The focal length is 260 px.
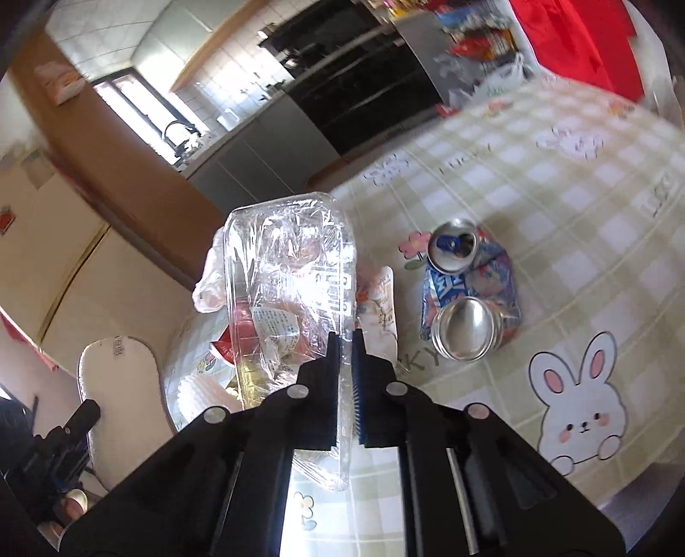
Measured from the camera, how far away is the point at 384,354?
0.742 feet

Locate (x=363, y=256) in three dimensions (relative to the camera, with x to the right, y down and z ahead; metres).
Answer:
(0.026, -0.023, 0.340)

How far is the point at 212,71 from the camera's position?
1745mm

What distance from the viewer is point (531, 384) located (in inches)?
5.40

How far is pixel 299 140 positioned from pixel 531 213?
196.8cm

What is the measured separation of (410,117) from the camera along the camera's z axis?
5.436 ft

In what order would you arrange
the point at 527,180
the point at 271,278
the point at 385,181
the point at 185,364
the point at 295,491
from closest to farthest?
the point at 271,278, the point at 295,491, the point at 527,180, the point at 385,181, the point at 185,364

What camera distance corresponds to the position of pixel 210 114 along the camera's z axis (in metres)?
2.085

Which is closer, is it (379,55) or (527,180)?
(527,180)

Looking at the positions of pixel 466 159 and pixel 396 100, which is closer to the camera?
pixel 466 159

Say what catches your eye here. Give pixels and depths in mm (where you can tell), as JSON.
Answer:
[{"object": "clear plastic container", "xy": [287, 274]}, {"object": "crushed blue can", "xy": [467, 300], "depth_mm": 186}]

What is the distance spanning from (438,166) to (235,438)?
40.6 centimetres

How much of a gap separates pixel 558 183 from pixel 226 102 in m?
2.786

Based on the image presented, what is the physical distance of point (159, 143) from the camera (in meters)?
1.611

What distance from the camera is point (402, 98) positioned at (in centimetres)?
154.7

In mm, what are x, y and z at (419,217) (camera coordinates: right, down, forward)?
(96, -71, 316)

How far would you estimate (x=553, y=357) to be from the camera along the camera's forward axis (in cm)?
13.6

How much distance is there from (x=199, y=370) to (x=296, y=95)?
6.060 ft
